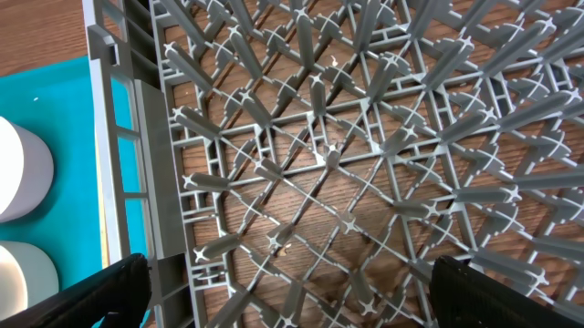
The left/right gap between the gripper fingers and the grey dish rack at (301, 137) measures 1.0 cm right.
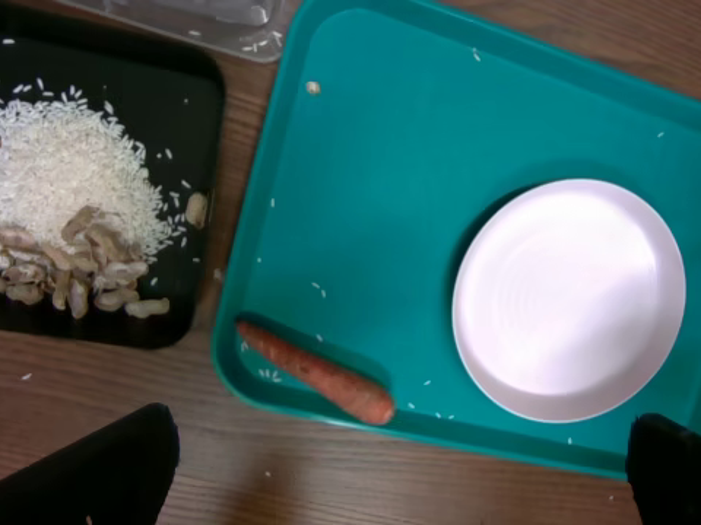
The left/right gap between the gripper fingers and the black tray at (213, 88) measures 12.5 cm left.
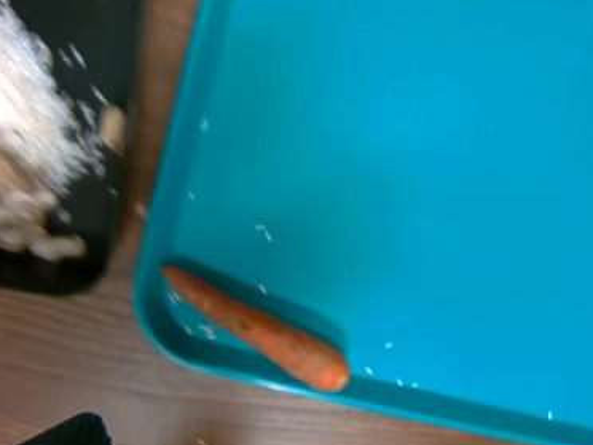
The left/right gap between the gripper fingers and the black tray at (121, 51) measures 12.6 cm left.
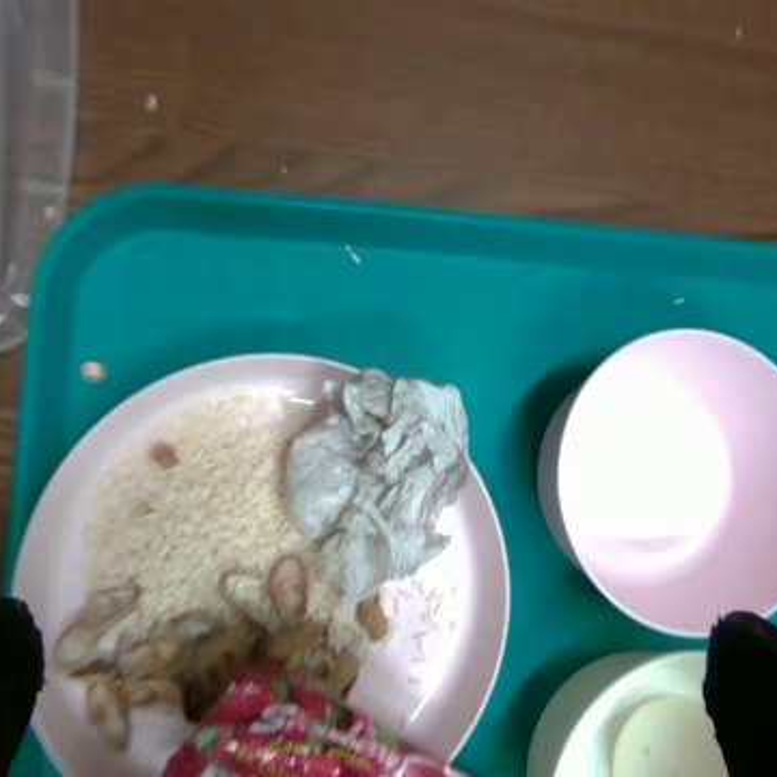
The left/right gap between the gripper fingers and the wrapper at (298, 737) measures 2.5 cm left.
